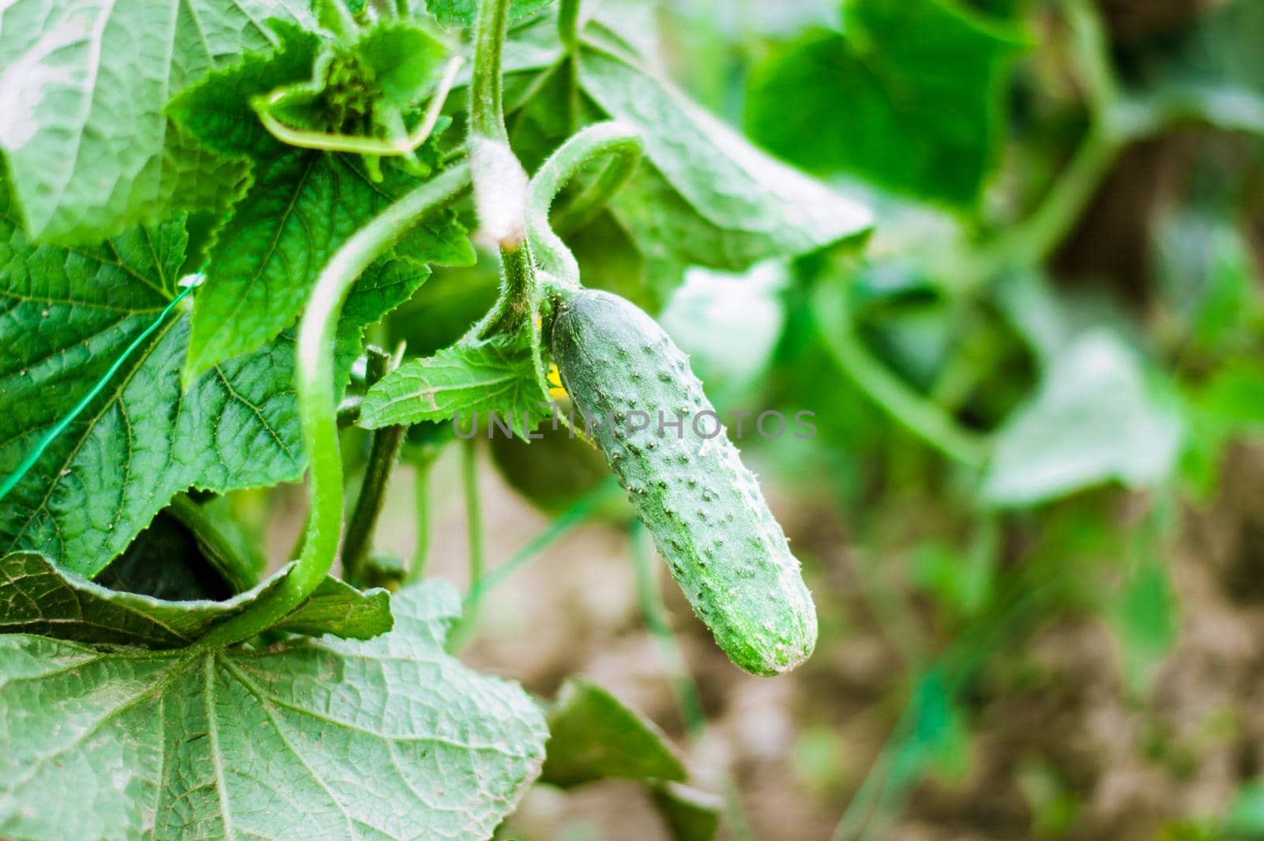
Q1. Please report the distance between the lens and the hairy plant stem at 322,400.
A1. 27.4 centimeters.

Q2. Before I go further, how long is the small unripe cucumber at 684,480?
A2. 9.4 centimeters.

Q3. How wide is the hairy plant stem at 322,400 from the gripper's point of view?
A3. 0.8 centimeters.

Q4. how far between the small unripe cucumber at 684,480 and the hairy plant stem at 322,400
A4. 8.2 centimeters.

